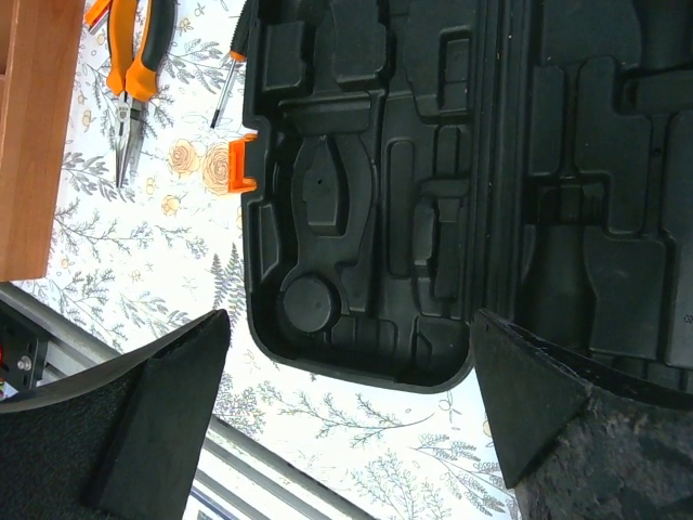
**Can you tell me whether pixel (582, 389) or pixel (297, 207) is closer to the camera?
Options: pixel (297, 207) | pixel (582, 389)**
pixel (582, 389)

**Compare the depth of pixel (526, 333) and pixel (269, 76). Which is farther?
Options: pixel (526, 333) | pixel (269, 76)**
pixel (269, 76)

**distance from camera to pixel (561, 172)?
Options: 32 cm | 20 cm | 12 cm | 8 cm**
20 cm

